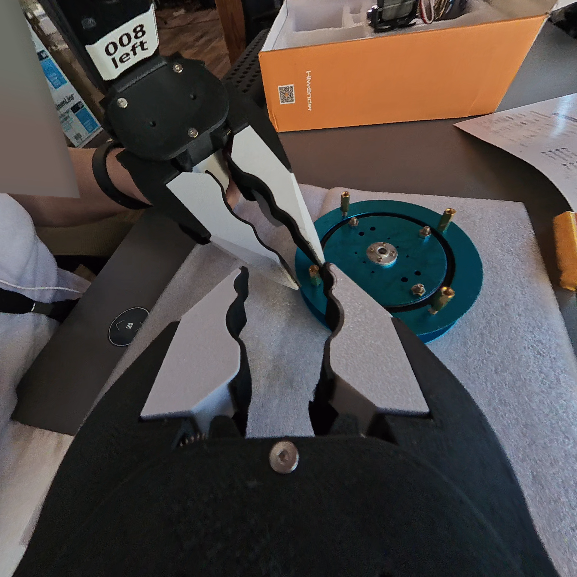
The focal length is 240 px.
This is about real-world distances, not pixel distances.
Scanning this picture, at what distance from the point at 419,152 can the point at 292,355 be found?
10.79 inches

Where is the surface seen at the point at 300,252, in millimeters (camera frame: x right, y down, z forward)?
(9, -27, 181)

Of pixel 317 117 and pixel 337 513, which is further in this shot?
pixel 317 117

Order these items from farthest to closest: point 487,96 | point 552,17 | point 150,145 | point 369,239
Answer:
point 552,17
point 487,96
point 369,239
point 150,145

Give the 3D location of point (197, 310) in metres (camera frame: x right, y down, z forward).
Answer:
(-0.037, 0.009, 0.098)

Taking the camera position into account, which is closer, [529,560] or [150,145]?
[529,560]

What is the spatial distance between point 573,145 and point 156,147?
0.360 meters

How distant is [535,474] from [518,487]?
109mm

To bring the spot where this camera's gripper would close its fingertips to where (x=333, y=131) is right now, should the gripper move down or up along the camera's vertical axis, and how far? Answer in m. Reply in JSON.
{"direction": "up", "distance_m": 0.200}

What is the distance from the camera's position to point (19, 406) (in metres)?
0.168

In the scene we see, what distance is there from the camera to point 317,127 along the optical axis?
1.087 feet

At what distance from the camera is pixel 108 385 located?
6.60 inches

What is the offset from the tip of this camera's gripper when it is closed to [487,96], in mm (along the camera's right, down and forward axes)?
(237, -214, 133)

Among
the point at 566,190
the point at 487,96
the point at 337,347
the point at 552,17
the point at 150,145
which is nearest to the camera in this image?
the point at 337,347

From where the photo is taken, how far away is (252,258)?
153 millimetres

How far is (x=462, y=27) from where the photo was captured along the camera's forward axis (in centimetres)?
24.0

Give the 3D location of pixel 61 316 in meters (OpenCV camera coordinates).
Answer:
(-0.193, 0.024, 0.206)

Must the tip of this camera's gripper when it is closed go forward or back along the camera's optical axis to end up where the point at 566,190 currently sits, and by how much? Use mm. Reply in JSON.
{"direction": "forward", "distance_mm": 47}

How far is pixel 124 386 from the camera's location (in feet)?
0.225

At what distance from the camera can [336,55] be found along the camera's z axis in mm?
264

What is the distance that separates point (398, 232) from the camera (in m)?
0.177

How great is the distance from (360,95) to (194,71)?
23.0 cm

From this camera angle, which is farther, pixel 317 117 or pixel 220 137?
pixel 317 117

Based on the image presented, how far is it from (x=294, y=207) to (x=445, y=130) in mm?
272

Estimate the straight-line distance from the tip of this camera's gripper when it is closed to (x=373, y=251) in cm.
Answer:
6.3

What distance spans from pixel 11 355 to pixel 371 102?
43.0 centimetres

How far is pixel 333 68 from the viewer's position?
0.275m
